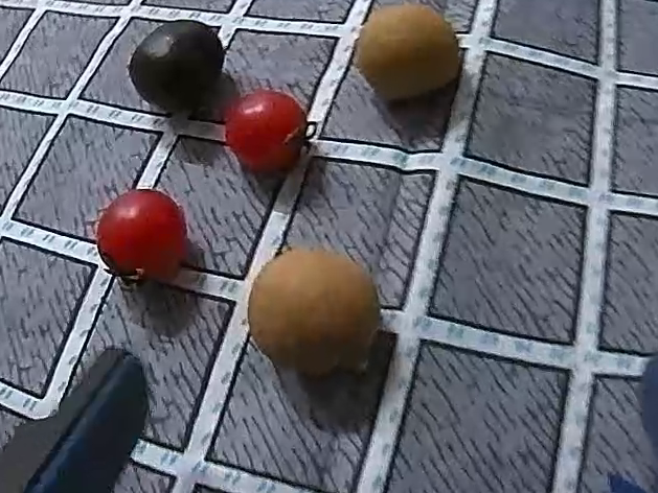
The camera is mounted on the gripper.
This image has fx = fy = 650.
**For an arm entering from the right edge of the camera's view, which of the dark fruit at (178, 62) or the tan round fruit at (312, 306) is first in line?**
The tan round fruit.

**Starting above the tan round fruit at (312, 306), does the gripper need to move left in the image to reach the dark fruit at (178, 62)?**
Yes.

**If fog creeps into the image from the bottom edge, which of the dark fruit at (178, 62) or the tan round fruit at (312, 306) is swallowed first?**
The tan round fruit.

